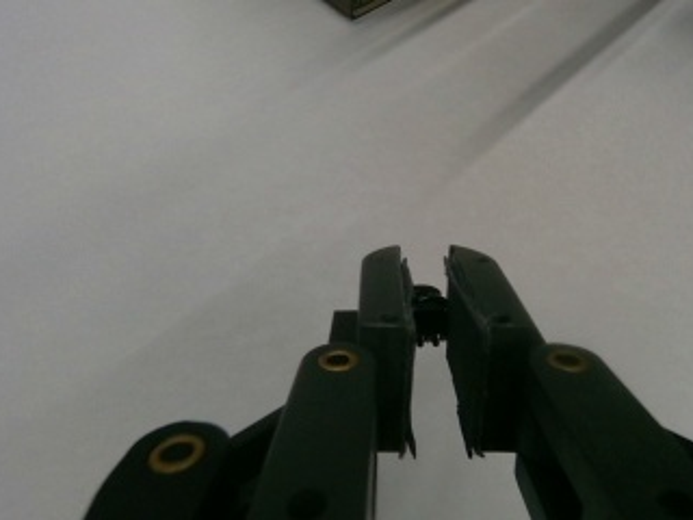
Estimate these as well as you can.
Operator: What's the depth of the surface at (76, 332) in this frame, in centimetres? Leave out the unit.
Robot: 14.8
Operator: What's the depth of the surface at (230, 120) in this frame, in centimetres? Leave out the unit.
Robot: 19.3
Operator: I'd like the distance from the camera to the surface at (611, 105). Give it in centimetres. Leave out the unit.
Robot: 21.8
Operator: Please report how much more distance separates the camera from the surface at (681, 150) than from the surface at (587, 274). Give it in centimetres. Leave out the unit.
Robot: 3.5
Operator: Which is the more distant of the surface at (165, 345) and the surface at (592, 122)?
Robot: surface at (592, 122)
